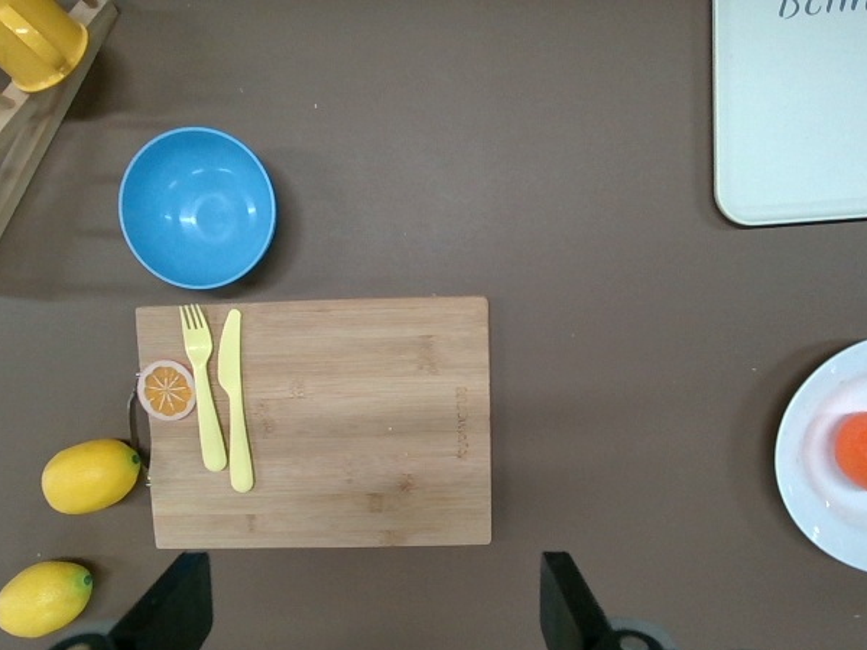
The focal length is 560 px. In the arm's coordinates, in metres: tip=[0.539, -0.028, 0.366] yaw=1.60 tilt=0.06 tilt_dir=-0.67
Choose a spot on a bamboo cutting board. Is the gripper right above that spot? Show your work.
Bamboo cutting board: pixel (367, 390)
Where the gripper would land: (417, 366)
Offset right in the image ≈ -0.047 m
Offset up in the image ≈ -0.022 m
Image right, in the arm's axes = (cos(yaw), sin(yaw)) = (cos(1.60), sin(1.60)) = (-0.029, 1.000)
Image up, in the arm's axes = (-sin(yaw), cos(yaw)) = (-1.000, -0.029)
Move = offset right × image right + offset up × image up = -0.047 × (-0.029, 1.000) + (-0.022) × (-1.000, -0.029) = (0.023, -0.046) m
Target = tip + move = (0.539, -0.028) + (0.023, -0.046) = (0.562, -0.074) m
Distance to move = √(0.023² + (-0.046)²) = 0.051 m
Lined up (within 0.02 m)? 0.051 ≥ 0.02, so no
